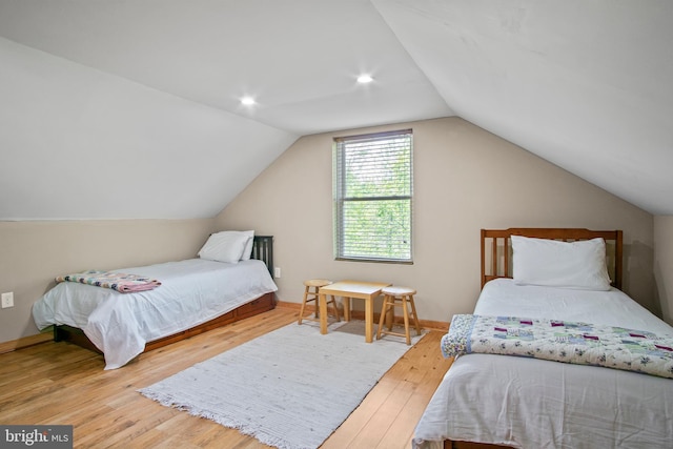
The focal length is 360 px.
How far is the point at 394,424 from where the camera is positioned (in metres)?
2.07

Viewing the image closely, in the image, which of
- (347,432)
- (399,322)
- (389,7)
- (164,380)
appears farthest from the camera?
(399,322)

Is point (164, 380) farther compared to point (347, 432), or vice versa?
point (164, 380)

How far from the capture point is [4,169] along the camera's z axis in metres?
2.73

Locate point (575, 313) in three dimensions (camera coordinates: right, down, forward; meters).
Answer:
(1.42, 0.53, 2.15)

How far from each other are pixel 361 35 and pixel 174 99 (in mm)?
1799

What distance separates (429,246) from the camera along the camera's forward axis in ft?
12.6

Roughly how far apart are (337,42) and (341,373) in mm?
2259

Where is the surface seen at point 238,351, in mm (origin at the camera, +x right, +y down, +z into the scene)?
(-852, 1103, 3145)

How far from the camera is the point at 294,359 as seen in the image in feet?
9.80

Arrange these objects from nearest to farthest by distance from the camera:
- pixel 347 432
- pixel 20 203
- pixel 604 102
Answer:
pixel 604 102, pixel 347 432, pixel 20 203

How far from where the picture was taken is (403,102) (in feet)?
10.6

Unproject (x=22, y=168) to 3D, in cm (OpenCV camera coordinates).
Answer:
(-243, -43, 281)

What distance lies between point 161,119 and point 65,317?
1.93 m

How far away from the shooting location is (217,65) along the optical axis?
7.93 ft

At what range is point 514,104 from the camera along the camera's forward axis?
6.91 feet

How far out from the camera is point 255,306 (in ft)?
14.3

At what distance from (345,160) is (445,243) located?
152cm

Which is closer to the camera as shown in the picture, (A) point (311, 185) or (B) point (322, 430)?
(B) point (322, 430)

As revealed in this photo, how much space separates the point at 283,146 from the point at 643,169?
357 centimetres

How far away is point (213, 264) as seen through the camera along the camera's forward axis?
4305 mm

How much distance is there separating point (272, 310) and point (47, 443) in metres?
2.76

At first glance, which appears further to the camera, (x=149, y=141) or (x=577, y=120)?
(x=149, y=141)
